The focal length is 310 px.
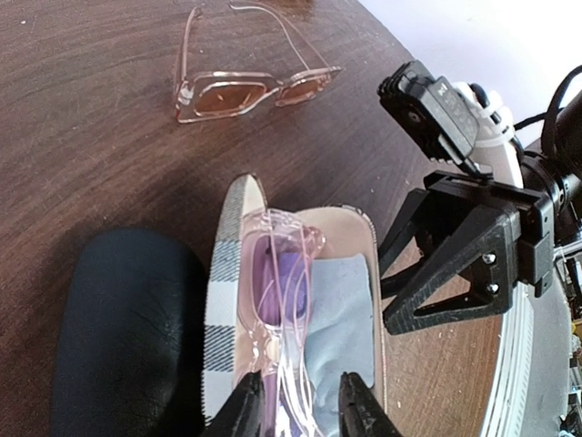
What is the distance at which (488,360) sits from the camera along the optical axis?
29.2 centimetres

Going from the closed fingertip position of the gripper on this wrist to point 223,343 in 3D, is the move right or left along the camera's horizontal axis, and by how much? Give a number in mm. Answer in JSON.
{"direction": "left", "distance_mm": 28}

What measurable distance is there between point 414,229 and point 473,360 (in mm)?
204

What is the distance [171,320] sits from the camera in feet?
0.362

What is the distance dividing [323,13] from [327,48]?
110 millimetres

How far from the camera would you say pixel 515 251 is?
13.6cm

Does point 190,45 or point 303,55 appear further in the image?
point 303,55

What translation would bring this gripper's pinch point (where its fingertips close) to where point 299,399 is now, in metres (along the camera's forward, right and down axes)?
(0.045, -0.001, 0.034)

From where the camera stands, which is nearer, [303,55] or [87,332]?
[87,332]

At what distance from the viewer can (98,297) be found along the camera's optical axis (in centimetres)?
9.8

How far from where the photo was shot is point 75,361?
8.4 cm

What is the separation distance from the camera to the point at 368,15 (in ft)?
1.671

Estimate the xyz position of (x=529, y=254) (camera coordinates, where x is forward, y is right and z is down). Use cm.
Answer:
(13.1, 12.2, 1.4)

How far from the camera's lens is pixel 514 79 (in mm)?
500

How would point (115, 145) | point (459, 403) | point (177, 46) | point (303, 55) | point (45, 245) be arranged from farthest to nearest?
point (303, 55), point (459, 403), point (177, 46), point (115, 145), point (45, 245)

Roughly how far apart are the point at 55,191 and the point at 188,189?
78 millimetres

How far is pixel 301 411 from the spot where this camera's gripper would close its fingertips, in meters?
0.059

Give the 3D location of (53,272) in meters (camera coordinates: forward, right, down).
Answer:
(0.112, -0.117, 0.021)

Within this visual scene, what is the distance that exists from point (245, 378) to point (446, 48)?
0.725 m

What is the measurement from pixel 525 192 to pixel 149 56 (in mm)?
263

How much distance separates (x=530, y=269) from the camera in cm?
13.4

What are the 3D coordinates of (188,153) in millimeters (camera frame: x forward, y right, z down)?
(179, -69, -46)

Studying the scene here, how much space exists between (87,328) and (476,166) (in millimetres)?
210

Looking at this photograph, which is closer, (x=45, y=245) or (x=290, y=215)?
(x=45, y=245)

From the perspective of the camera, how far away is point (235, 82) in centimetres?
16.8

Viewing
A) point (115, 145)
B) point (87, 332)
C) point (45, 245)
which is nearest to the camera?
point (87, 332)

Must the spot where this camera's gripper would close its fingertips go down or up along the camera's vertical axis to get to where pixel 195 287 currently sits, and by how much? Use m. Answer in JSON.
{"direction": "up", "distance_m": 0.028}
